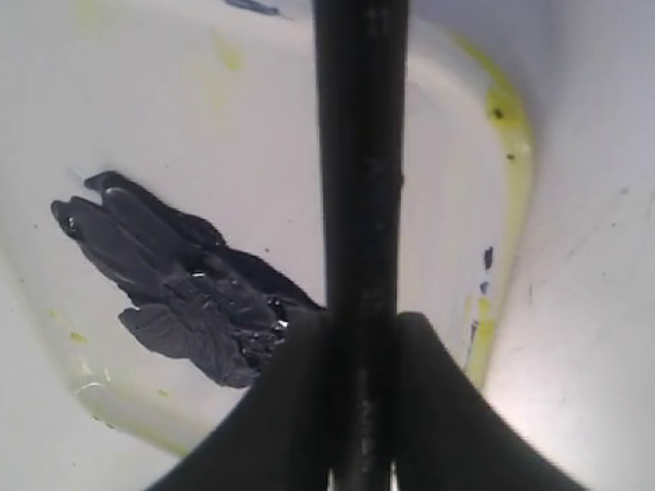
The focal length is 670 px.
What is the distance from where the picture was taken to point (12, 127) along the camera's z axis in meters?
0.23

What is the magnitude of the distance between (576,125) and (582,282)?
0.144 ft

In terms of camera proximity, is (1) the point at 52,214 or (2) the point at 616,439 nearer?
(2) the point at 616,439

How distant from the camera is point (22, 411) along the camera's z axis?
46.3 centimetres

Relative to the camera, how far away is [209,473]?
0.07m

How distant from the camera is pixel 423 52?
12.3cm

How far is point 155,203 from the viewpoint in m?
0.21

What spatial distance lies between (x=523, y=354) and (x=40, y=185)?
174 millimetres

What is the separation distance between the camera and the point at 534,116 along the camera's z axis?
0.13m

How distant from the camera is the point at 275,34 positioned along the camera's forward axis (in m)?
0.14

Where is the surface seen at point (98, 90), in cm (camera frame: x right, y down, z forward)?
(-6.6, -4.5, 19.2)

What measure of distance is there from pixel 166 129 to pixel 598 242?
0.12 meters

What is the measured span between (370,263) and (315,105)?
70 mm

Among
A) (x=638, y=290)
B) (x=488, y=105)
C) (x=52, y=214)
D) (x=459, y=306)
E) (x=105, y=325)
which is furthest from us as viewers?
(x=105, y=325)

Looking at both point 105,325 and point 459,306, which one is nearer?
point 459,306

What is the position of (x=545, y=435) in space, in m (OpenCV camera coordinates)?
(0.066, 0.057, 0.208)

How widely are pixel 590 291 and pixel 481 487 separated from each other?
0.10 metres

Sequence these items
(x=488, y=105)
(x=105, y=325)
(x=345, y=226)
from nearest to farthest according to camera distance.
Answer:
(x=345, y=226), (x=488, y=105), (x=105, y=325)

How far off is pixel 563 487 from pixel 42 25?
17.6cm

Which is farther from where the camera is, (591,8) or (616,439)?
(616,439)

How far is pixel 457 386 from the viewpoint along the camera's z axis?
92 millimetres

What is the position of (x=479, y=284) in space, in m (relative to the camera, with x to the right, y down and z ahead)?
(0.036, 0.009, 0.160)

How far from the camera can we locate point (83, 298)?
290mm
